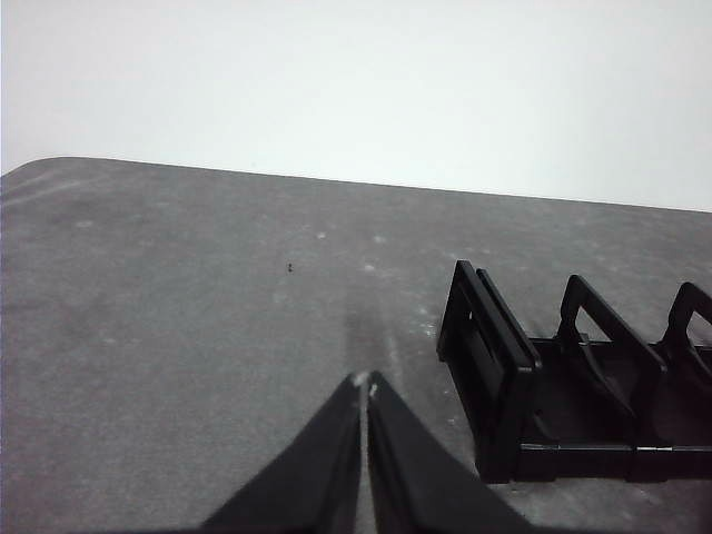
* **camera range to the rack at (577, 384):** 13.8 in
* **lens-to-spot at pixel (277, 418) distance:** 11.9 in
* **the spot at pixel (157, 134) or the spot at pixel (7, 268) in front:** the spot at pixel (7, 268)
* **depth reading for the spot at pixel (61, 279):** 16.3 in
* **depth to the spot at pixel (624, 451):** 11.2 in
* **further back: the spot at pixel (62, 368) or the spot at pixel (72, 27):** the spot at pixel (72, 27)
